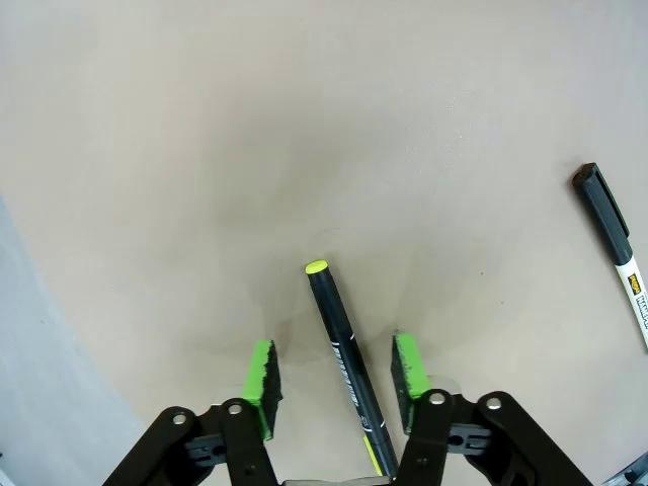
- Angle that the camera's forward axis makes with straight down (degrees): 15°
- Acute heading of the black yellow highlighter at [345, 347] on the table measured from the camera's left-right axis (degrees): 72°
